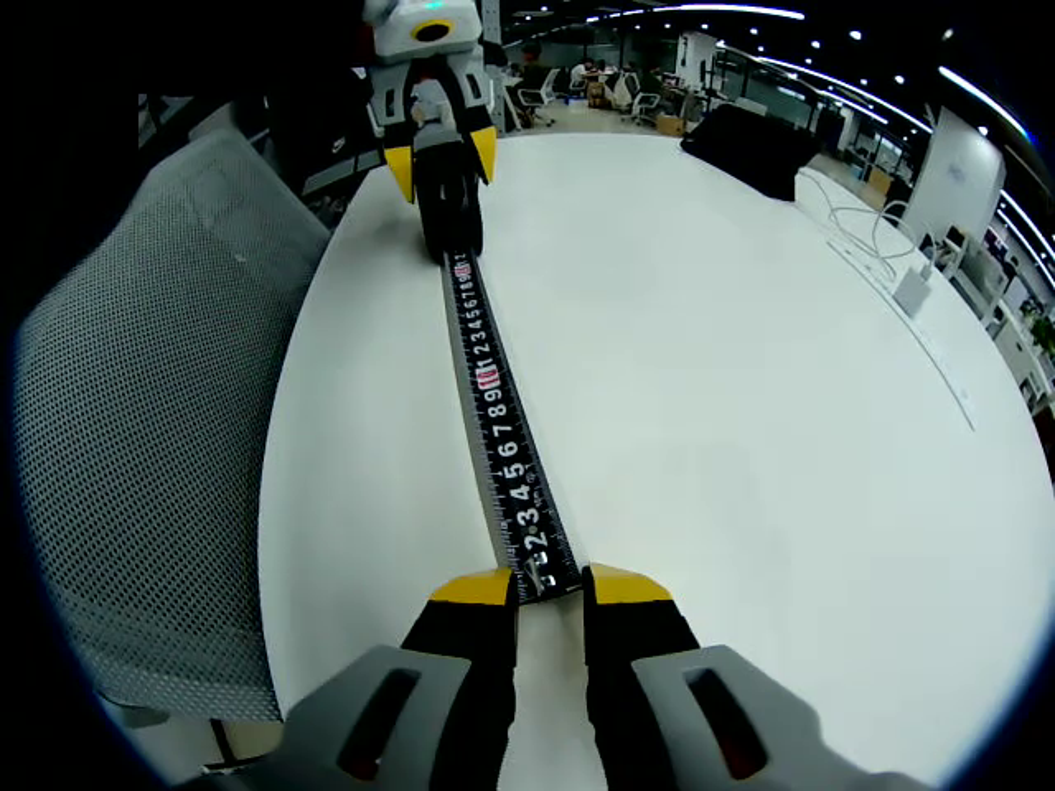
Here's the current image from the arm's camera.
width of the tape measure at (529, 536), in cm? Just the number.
2.7

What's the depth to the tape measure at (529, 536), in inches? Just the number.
4.9

